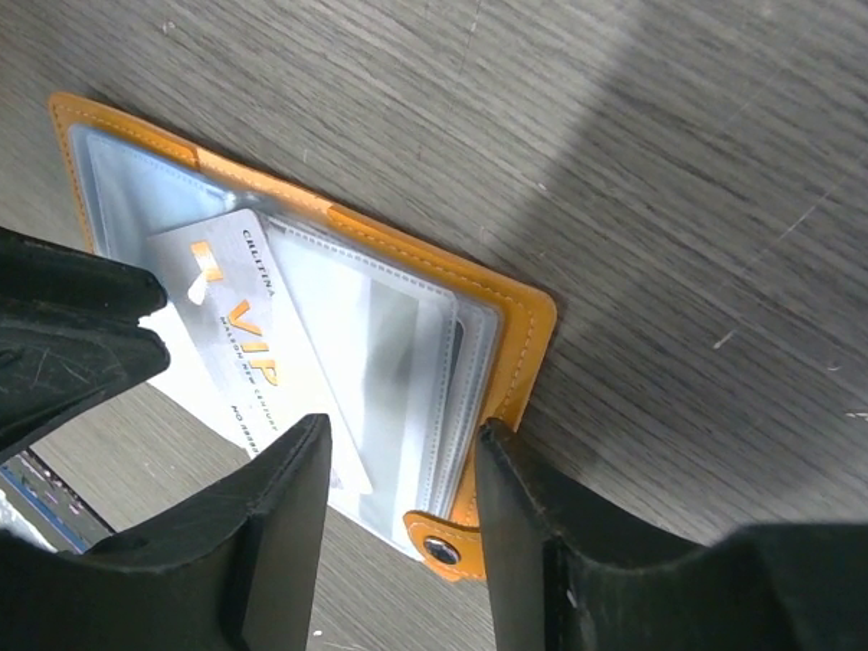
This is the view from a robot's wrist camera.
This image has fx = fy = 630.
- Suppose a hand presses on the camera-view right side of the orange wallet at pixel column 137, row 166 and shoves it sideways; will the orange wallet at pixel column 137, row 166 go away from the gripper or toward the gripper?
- Away from the gripper.
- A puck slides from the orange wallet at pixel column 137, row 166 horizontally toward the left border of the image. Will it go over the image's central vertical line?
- No.
